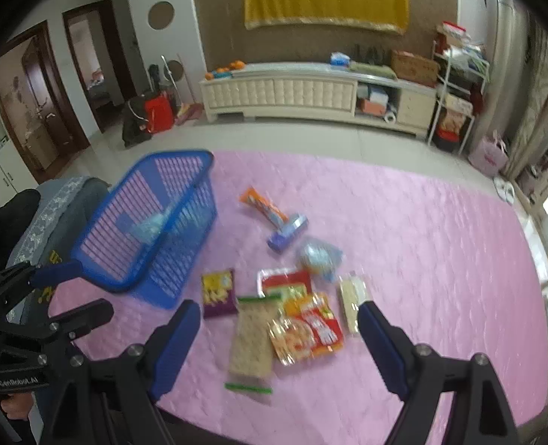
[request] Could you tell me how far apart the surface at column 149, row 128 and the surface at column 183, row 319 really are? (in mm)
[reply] about 1978 mm
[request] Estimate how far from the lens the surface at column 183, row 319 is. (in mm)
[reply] about 88 mm
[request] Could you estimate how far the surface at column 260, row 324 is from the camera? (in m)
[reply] about 0.263 m
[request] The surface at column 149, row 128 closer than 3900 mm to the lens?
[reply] yes
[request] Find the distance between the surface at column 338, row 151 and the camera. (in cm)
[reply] about 122.5 cm
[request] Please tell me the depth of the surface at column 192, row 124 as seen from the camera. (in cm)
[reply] about 163.3 cm
